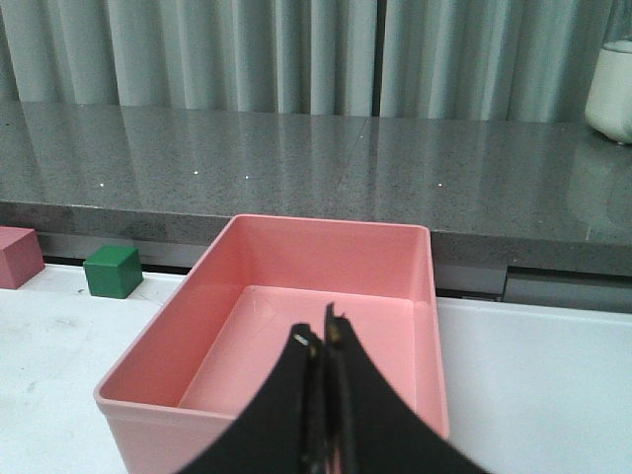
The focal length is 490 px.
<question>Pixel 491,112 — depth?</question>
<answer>44.4 inches</answer>
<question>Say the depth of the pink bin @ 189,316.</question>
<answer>18.5 inches</answer>
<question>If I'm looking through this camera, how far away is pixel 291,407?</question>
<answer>3.1 inches</answer>
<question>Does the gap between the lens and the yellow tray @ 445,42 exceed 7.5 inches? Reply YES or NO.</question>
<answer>not in the image</answer>
